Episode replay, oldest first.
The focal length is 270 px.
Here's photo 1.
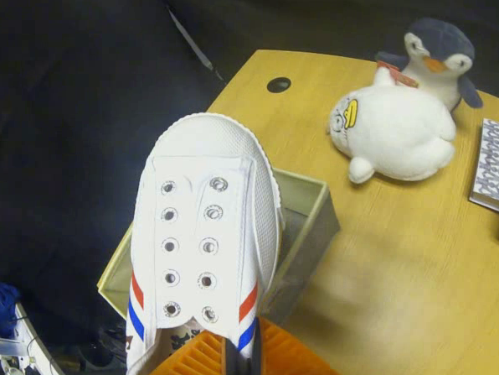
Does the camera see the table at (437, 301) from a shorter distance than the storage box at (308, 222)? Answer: No.
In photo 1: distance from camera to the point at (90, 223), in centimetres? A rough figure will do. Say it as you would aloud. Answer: Eighty-eight centimetres.
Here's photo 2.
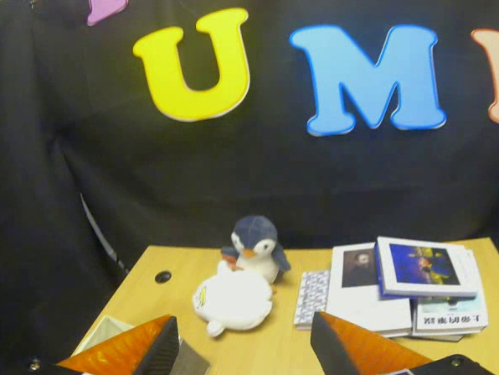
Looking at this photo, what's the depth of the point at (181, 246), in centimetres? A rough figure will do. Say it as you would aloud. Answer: Ninety-eight centimetres.
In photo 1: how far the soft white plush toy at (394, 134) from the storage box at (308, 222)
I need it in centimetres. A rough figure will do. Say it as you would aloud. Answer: Twenty centimetres.
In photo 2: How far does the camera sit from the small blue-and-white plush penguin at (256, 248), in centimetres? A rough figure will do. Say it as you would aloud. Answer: Fifty-seven centimetres.
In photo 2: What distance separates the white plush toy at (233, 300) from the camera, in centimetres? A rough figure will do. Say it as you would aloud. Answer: Fifty-two centimetres.
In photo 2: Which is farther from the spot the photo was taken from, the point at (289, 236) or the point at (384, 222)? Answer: The point at (289, 236).
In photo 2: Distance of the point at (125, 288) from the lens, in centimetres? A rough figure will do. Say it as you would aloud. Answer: Seventy-five centimetres.
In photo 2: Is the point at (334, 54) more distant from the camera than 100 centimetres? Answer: No.
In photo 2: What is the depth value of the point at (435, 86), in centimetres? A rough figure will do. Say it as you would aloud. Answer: Forty-nine centimetres.
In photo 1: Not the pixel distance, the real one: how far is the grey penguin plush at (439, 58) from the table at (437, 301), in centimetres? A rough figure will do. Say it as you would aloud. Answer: Thirty-seven centimetres.
